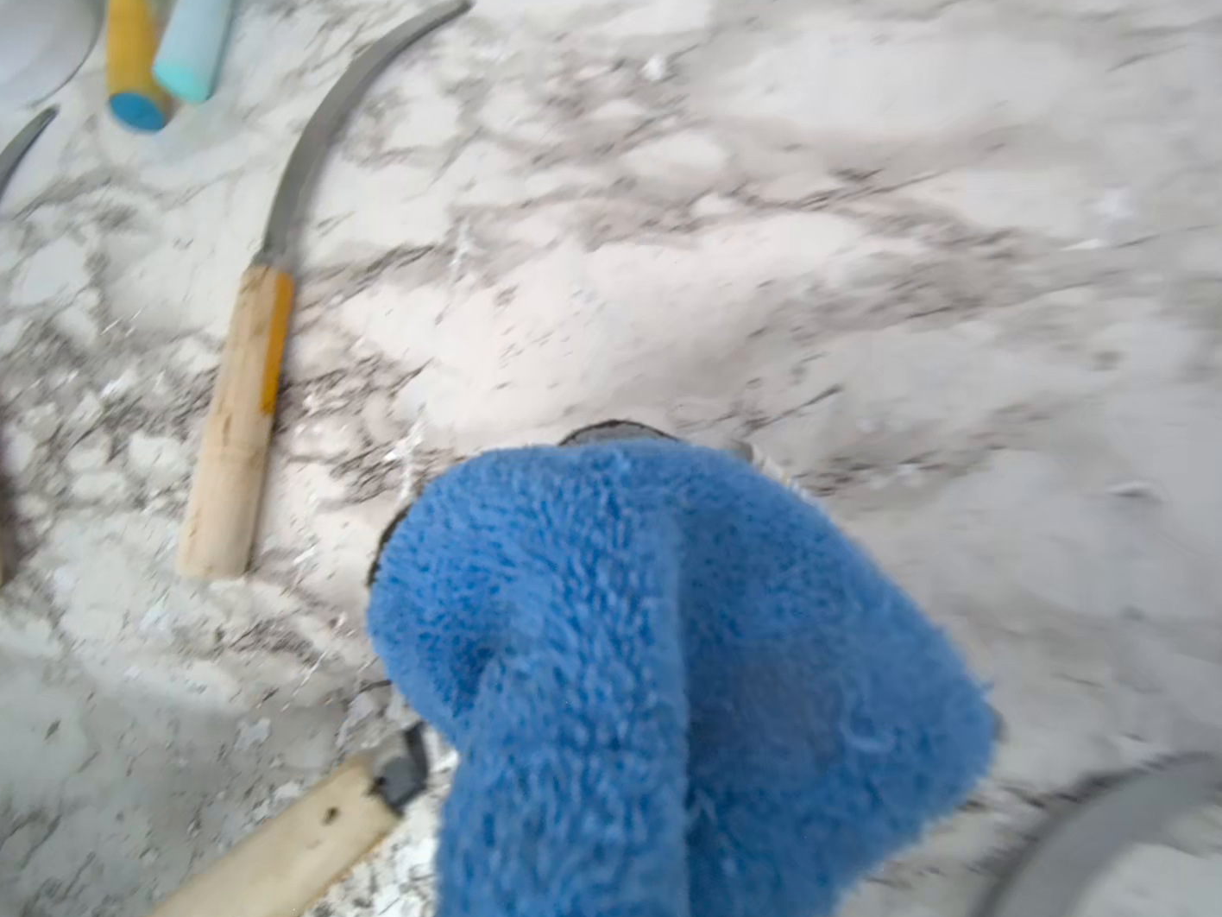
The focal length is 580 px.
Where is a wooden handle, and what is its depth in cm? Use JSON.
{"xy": [214, 550], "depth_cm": 22.2}
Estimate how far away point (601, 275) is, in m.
0.23
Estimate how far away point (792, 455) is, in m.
0.20
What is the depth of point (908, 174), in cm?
21.5
